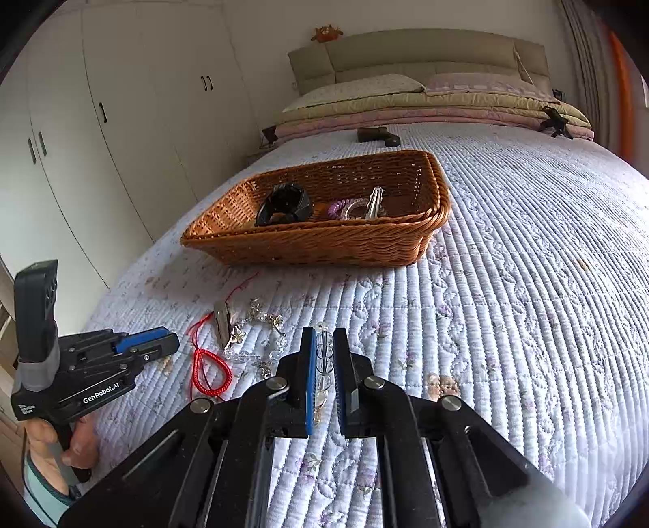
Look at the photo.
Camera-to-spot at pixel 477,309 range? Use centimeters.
16.5 cm
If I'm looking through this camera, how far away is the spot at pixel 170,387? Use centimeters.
17.2 cm
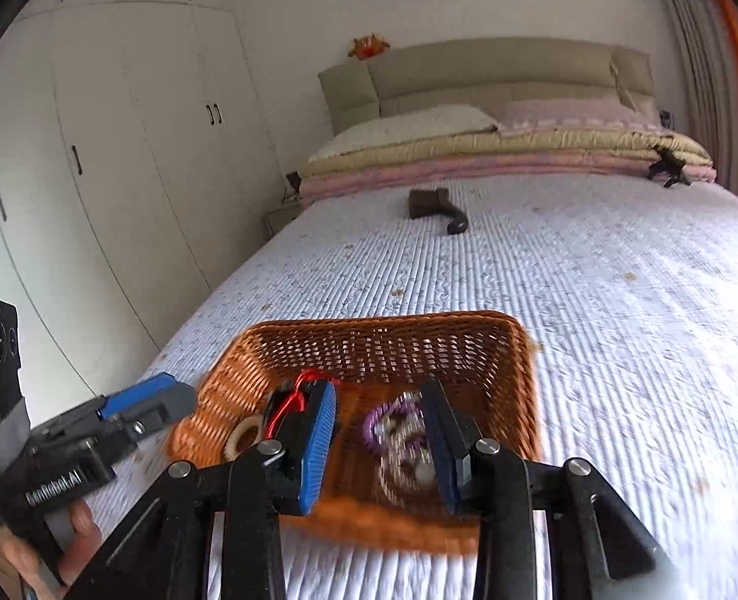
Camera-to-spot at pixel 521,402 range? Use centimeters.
17.0 cm
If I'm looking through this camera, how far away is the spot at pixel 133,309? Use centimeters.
96.7 cm
